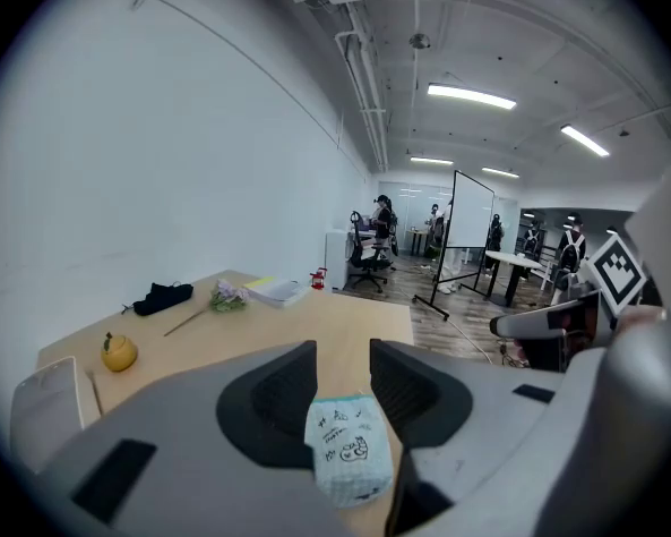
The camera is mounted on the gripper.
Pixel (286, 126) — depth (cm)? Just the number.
114.0
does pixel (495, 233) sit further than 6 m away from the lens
No
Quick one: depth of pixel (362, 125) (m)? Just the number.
3.110
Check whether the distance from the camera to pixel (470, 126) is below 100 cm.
No
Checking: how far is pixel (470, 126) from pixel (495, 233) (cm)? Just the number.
272.0
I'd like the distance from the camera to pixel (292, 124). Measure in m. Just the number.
1.201
